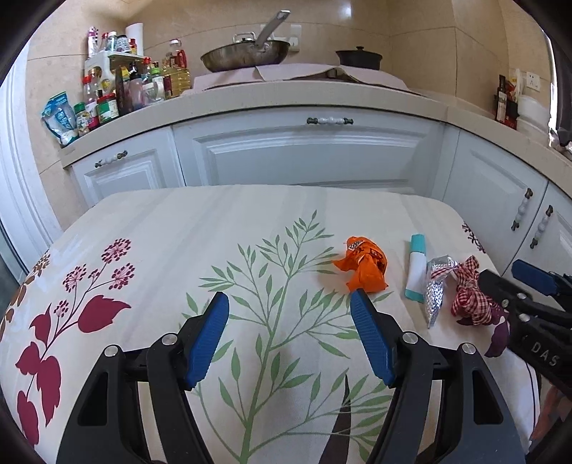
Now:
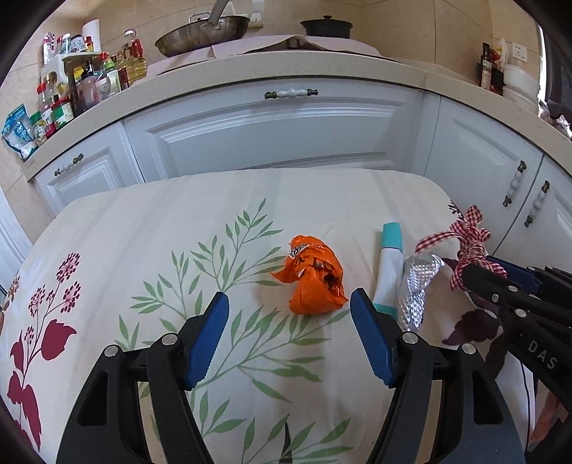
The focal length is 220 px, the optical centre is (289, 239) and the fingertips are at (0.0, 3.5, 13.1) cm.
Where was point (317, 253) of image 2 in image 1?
[371, 246]
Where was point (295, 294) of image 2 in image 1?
[353, 276]
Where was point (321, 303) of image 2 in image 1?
[373, 282]
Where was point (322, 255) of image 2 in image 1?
[375, 247]
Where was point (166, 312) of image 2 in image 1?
[238, 290]
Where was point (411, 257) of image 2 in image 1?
[432, 259]
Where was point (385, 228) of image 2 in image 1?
[413, 238]
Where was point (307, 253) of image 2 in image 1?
[365, 245]
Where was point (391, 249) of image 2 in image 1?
[418, 253]
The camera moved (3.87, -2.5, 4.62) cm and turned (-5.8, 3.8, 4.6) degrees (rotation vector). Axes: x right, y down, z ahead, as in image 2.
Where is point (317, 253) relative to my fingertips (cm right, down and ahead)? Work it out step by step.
Match in image 1: (371, 246)
Lens distortion: too large to triangulate
Depth: about 12.7 cm
Right of the camera = (x - centre x) * depth / focal length = (317 - 289) * 12.7 / 220 = 1.6 cm
Down from the camera = (y - centre y) * depth / focal length = (253 - 239) * 12.7 / 220 = 0.8 cm
Offset = (right, down, depth) - fingertips = (1.6, 0.8, 12.7) - (0.0, 3.5, 13.1) = (1.6, -2.7, -0.4) cm
Between the fingers? no
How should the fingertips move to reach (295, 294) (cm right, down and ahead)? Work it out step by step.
Match in image 1: (353, 276)
Lens distortion: small
Corrected for the turn = (353, 276) rotated by (5.8, -3.8, -4.6) degrees = (339, 248)
Shift in y = 248 - 294 = -46 px
Pixels from centre = 248 - 239 = 9 px
Depth = (focal length * move down - pixels from centre * move ahead) / shift = (220 * (-2.5) - 9 * 4.62) / (-46) = (-550 - 41.58) / (-46) = -591.58 / (-46) = 12.9 cm
Right of the camera = (x - centre x) * depth / focal length = (295 - 289) * 12.9 / 220 = 0.4 cm
Down from the camera = (y - centre y) * depth / focal length = (294 - 239) * 12.9 / 220 = 3.2 cm
Offset = (right, down, depth) - fingertips = (0.4, 3.2, 12.9) - (0.0, 3.5, 13.1) = (0.4, -0.3, -0.2) cm
Between the fingers? yes
